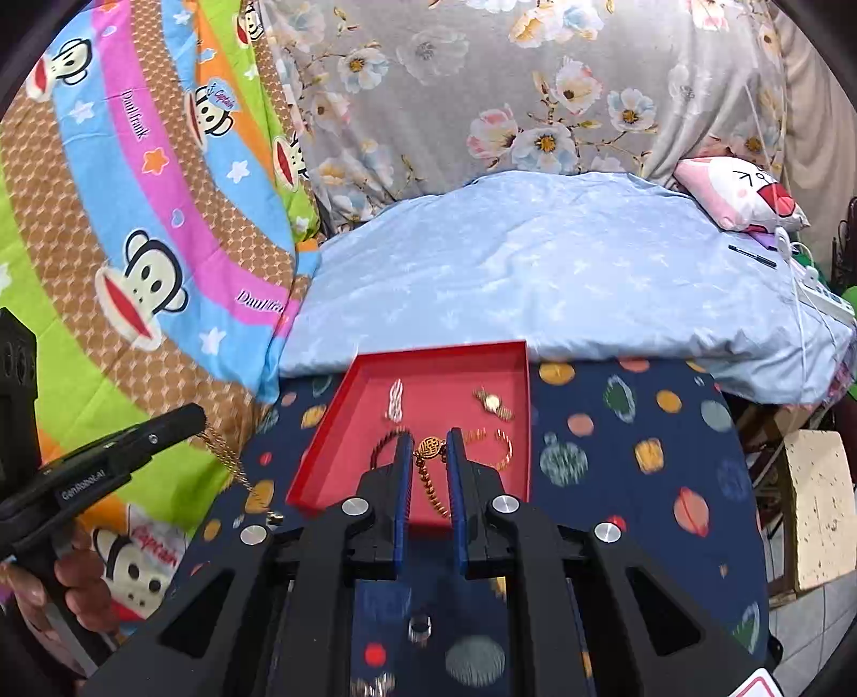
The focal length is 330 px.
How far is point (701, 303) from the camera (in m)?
0.391
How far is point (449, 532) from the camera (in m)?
0.263
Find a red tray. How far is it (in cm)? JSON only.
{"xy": [438, 378], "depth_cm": 46.2}
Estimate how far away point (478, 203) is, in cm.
93.7
